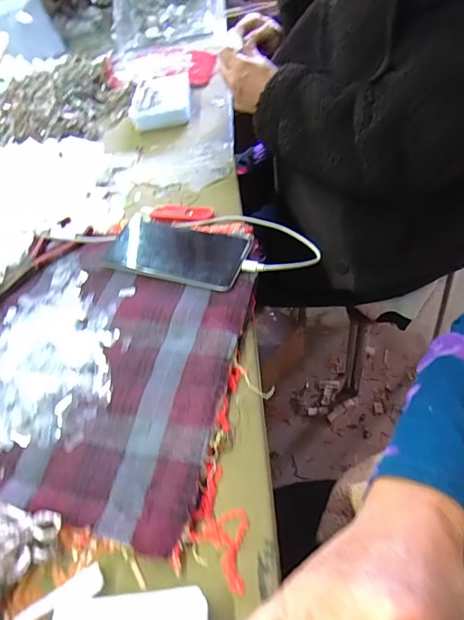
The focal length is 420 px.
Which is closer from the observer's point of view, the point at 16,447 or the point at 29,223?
the point at 16,447

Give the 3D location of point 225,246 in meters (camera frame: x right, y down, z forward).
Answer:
(-0.007, -0.069, 0.455)

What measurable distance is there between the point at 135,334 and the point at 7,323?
14.7cm

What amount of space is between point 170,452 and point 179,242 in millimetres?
233

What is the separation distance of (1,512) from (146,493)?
105 millimetres

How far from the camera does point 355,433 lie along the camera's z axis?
3.584 feet

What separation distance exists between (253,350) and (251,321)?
0.034m

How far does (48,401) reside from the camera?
1.207ft

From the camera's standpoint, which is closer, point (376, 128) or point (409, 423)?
point (409, 423)

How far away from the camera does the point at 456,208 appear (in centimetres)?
57.7

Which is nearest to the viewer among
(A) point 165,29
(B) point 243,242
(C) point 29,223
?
(B) point 243,242

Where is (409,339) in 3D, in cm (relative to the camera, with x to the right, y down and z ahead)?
(51.2, 8.4, 120.6)

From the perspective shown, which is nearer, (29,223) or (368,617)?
(368,617)

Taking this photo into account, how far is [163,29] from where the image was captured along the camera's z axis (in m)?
1.021

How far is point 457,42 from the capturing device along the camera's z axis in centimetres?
43.6

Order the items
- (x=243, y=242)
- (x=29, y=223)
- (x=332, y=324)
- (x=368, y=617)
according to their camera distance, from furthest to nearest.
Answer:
(x=332, y=324)
(x=29, y=223)
(x=243, y=242)
(x=368, y=617)

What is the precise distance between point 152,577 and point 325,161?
48.8 cm

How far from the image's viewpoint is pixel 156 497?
12.08 inches

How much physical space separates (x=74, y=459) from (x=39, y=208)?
1.295ft

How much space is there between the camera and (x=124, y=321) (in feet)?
1.381

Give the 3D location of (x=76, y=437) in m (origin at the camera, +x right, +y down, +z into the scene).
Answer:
(-0.129, 0.106, 0.348)

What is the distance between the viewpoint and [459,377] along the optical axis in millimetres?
300

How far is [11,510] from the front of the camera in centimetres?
30.7
